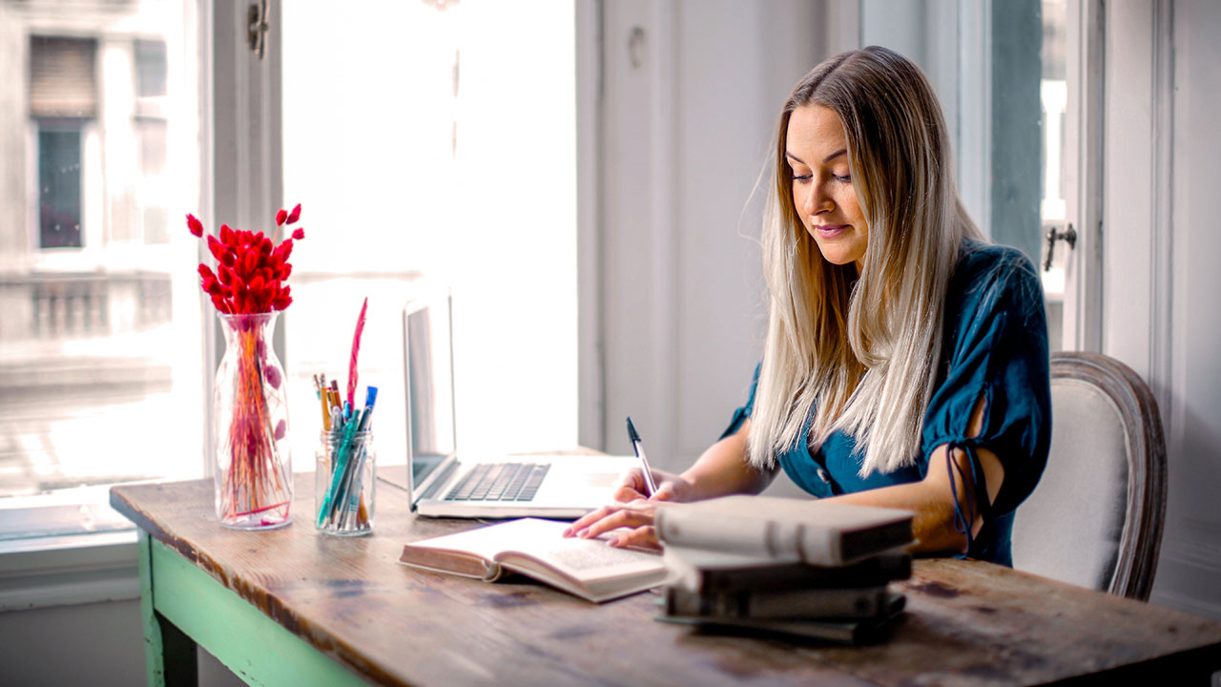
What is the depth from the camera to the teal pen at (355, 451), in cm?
135.7
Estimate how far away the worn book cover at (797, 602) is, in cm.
87.1
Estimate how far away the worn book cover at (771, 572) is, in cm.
85.9
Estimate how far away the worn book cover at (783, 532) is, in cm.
85.5
